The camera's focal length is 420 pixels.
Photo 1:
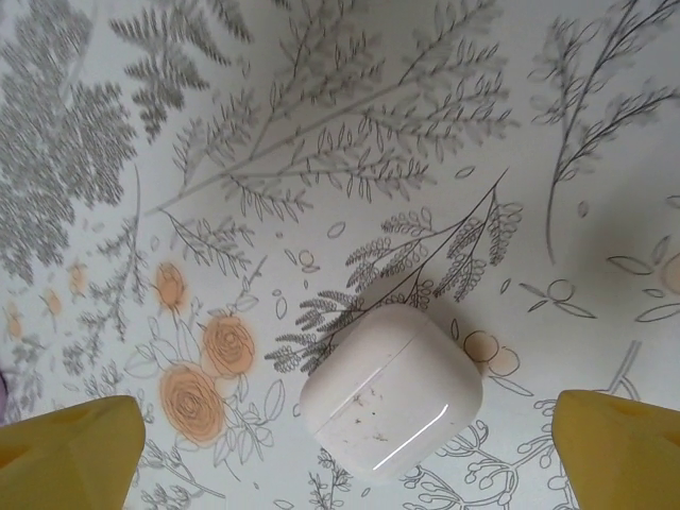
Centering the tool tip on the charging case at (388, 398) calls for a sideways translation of 13 mm to the right.
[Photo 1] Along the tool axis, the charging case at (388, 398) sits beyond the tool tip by 25 mm.
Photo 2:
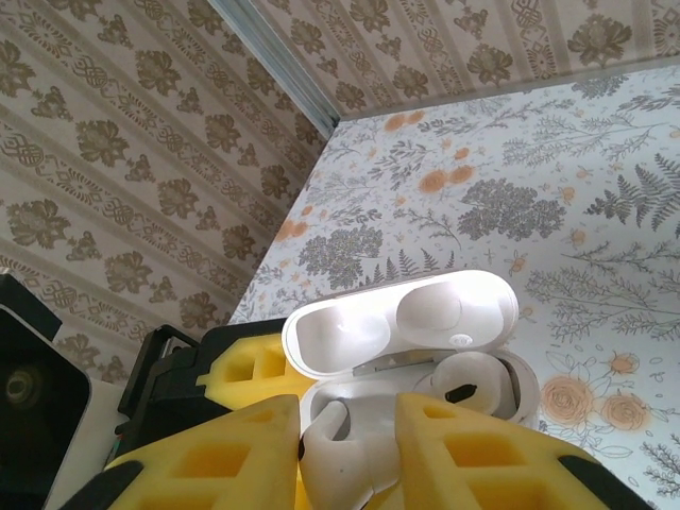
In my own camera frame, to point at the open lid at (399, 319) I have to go up.
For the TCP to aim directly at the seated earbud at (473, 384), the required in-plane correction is 28 mm to the right and 6 mm up.
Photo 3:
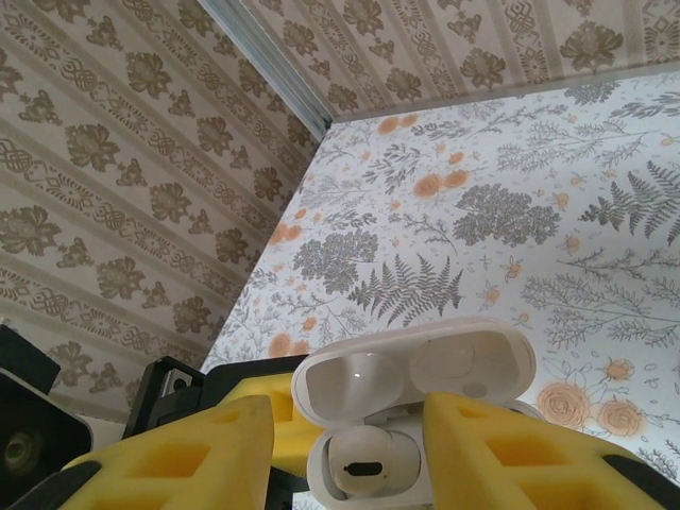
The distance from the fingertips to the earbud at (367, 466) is 16 mm.
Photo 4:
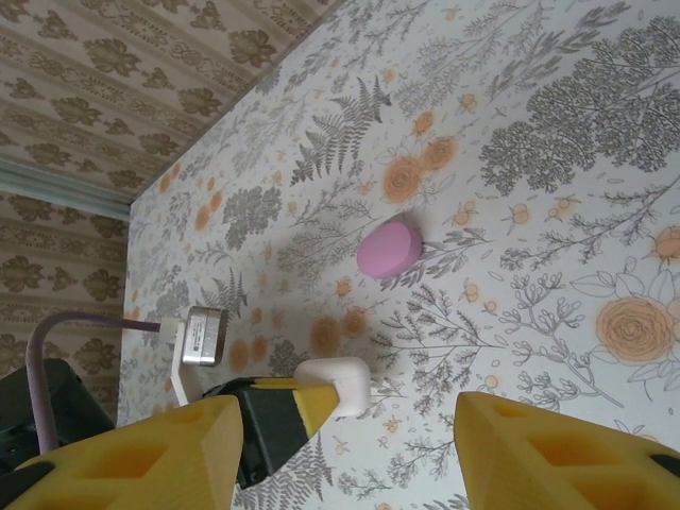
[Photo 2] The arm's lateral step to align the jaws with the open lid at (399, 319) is 12 mm to the right.
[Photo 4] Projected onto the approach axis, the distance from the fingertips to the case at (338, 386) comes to 174 mm.
